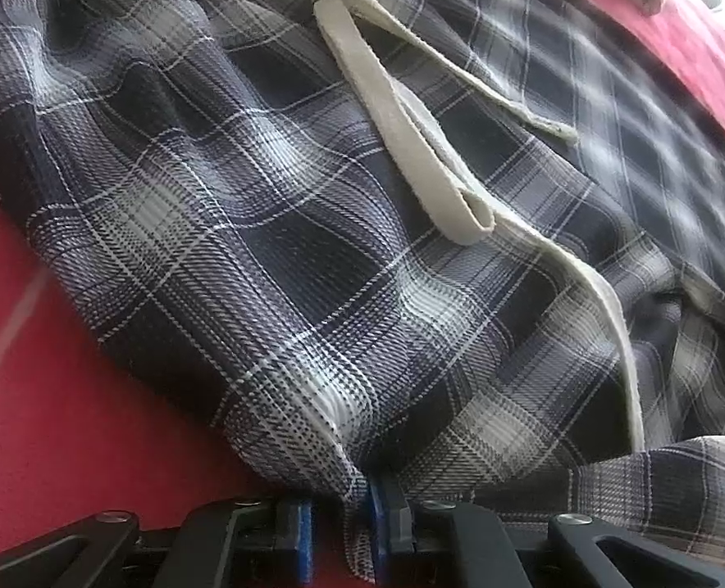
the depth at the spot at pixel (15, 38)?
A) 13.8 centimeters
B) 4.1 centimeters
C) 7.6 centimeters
A

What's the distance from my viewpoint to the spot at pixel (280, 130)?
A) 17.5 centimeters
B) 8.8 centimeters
A

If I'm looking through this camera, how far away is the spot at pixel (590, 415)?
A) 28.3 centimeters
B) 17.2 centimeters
B

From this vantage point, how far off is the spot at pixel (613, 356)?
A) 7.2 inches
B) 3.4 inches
A

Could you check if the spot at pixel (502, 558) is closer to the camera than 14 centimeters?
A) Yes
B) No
A

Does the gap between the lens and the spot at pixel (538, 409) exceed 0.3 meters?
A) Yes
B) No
B

